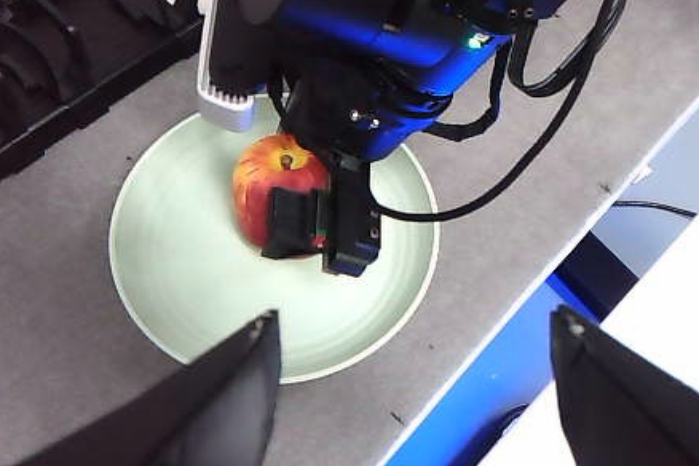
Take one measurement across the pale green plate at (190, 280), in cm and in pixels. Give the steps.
Real size ≈ 19.2 cm
Edge pixels: (134, 169), (381, 345)
Size in the image = sqrt((381 - 134)^2 + (345 - 169)^2) = 303 px
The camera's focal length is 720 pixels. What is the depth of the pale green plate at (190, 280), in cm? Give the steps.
Depth = focal length * real size / size in the image = 720 * 19.2 / 303 = 45.6 cm
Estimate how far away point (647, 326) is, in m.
0.48
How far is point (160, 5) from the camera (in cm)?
53.0
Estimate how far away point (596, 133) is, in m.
0.54
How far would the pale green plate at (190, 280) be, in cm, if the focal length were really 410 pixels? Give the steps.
Depth = focal length * real size / size in the image = 410 * 19.2 / 303 = 26.0 cm
